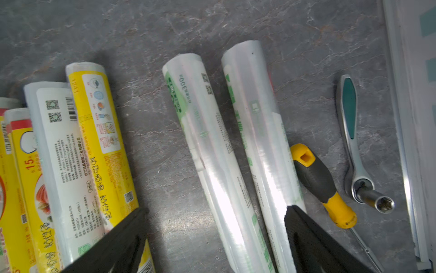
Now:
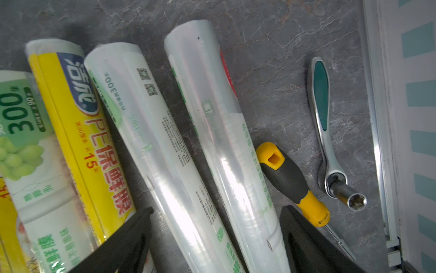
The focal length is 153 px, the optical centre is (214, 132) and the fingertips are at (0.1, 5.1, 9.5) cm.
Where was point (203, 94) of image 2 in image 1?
[251, 96]
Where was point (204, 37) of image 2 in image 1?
[257, 52]
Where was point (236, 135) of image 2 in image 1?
[275, 132]
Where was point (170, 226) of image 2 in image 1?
[213, 204]
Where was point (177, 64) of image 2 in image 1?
[232, 72]
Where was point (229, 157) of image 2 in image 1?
[267, 150]
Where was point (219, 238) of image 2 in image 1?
[253, 222]
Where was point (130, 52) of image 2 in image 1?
[197, 61]
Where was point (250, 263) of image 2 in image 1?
[279, 249]
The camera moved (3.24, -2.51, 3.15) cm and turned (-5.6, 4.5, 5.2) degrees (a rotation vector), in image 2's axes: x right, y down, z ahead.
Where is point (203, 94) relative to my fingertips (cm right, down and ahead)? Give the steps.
Match in image 1: (251, 96)
Lens distortion: small
With the camera's turn undone = (251, 96) rotated by (5.6, -4.5, -5.2) degrees = (235, 78)
Shift in x = 235 - 203 = 32 px
Pixels from centre = 235 - 214 = 21 px
Depth = (focal length * move right - pixels from centre * move ahead) / shift = (153 * 3.24 - 21 * 3.15) / 32 = (495.72 - 66.15) / 32 = 429.57 / 32 = 13.4 cm
Right of the camera: about -1.0 cm
Down from the camera: about -3.1 cm
From the fingertips = (right, down, depth) - fingertips = (-1.0, -3.1, 13.4) - (0.1, 5.1, 9.5) = (-1.1, -8.2, 3.9) cm
Is that point where the fingertips would close? no
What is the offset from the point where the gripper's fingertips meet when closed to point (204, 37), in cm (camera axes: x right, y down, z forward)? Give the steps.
Match in image 1: (257, 52)
Lens distortion: small
With the camera's turn undone = (257, 52) rotated by (5.6, -4.5, -5.2) degrees = (238, 30)
Shift in x = 238 - 204 = 34 px
Pixels from centre = 238 - 214 = 24 px
Depth = (focal length * move right - pixels from centre * move ahead) / shift = (153 * 3.24 - 24 * 3.15) / 34 = (495.72 - 75.6) / 34 = 420.12 / 34 = 12.4 cm
Right of the camera: about -0.8 cm
Down from the camera: about -7.2 cm
From the fingertips = (right, down, depth) - fingertips = (-0.8, -7.2, 12.4) - (0.1, 5.1, 9.5) = (-0.9, -12.3, 2.9) cm
Is that point where the fingertips would close? no
